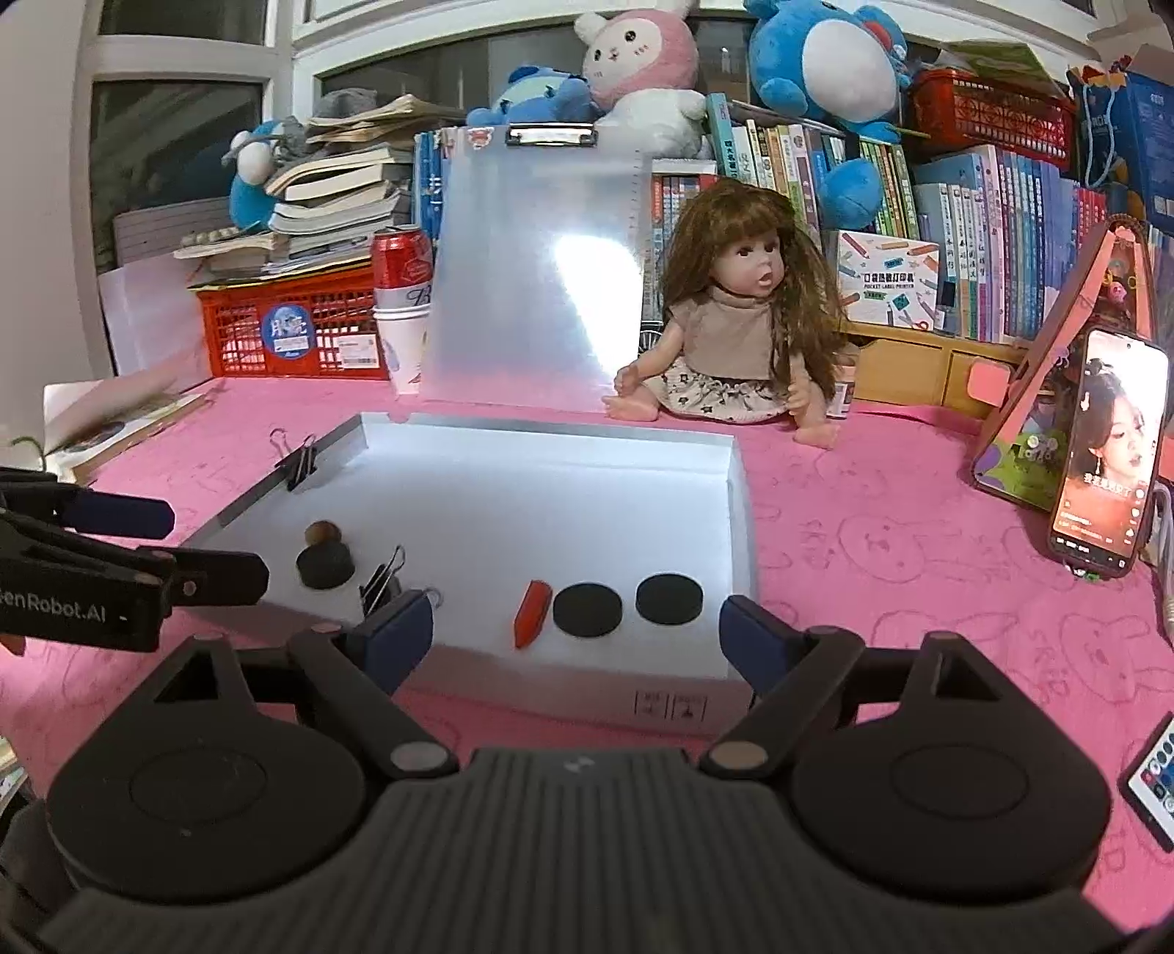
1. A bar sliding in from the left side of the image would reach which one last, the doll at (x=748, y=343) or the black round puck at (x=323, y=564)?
The doll.
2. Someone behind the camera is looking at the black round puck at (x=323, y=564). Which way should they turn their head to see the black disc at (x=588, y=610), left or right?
Right.
